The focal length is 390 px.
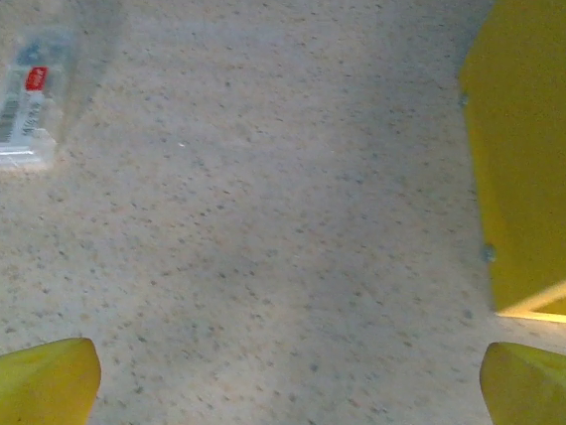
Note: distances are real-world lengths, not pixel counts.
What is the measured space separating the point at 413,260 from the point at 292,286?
76 mm

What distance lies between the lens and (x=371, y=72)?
0.31 meters

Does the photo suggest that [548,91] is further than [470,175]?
No

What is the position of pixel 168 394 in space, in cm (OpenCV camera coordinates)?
(-5.9, 9.3, 19.5)

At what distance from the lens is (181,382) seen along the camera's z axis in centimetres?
19.8

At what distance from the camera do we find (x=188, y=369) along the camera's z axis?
0.20 metres

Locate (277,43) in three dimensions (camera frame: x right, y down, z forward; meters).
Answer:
(-0.005, -0.143, 0.328)

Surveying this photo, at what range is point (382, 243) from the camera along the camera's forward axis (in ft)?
0.79

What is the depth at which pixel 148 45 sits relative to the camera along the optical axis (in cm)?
32.2

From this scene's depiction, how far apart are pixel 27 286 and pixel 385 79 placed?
0.29 meters

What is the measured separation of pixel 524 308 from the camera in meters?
0.21

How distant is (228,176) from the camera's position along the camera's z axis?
10.28 inches

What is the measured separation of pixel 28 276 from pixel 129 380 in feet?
0.29

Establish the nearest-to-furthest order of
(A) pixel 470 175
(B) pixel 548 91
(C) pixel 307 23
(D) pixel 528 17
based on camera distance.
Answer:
1. (B) pixel 548 91
2. (D) pixel 528 17
3. (A) pixel 470 175
4. (C) pixel 307 23

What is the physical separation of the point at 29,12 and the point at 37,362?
37.4 centimetres

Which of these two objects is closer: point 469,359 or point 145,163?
point 469,359

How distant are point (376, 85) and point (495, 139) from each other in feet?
0.34

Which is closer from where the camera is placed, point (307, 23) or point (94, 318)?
point (94, 318)

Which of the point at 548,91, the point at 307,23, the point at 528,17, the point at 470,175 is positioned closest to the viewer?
the point at 548,91

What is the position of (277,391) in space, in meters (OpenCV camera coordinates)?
(-0.003, 0.093, 0.198)

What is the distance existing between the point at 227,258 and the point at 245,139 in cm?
9.1

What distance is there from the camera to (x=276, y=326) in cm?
21.4

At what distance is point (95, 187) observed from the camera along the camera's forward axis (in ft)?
0.83
